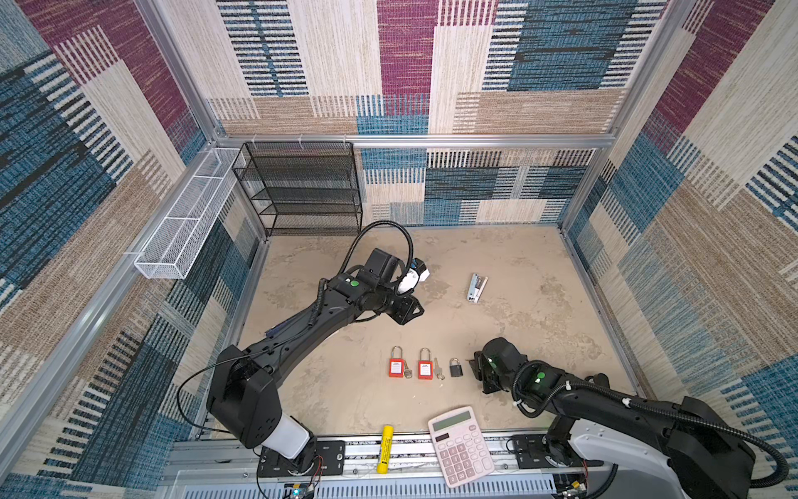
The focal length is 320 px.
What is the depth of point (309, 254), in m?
1.163
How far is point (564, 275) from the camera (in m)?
1.102
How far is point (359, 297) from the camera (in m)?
0.572
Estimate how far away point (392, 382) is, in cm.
85.5
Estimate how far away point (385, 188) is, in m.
1.148
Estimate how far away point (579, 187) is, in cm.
113.5
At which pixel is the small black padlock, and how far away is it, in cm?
(456, 370), 88.2 cm
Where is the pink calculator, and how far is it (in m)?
(461, 443), 0.747 m
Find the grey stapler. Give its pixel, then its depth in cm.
(478, 282), 104.7 cm
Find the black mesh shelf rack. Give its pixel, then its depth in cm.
(299, 188), 113.2 cm
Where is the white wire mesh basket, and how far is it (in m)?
(172, 252), 0.711 m
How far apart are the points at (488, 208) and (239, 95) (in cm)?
90.0
